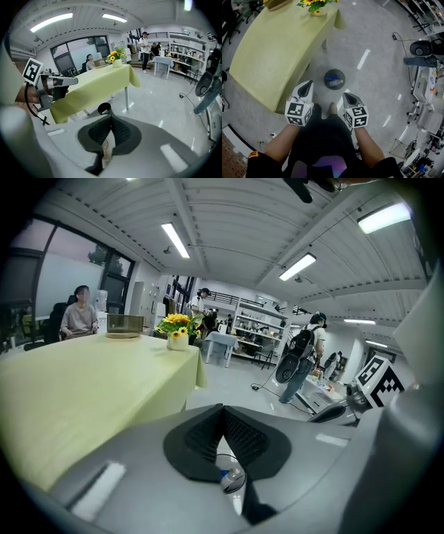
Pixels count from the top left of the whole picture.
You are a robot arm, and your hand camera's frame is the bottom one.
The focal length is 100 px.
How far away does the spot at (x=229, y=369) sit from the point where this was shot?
2.46 m
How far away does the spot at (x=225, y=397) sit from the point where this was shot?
1.41 m
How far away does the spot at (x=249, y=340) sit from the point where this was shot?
3.49 m
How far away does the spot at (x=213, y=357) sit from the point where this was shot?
3.12 m
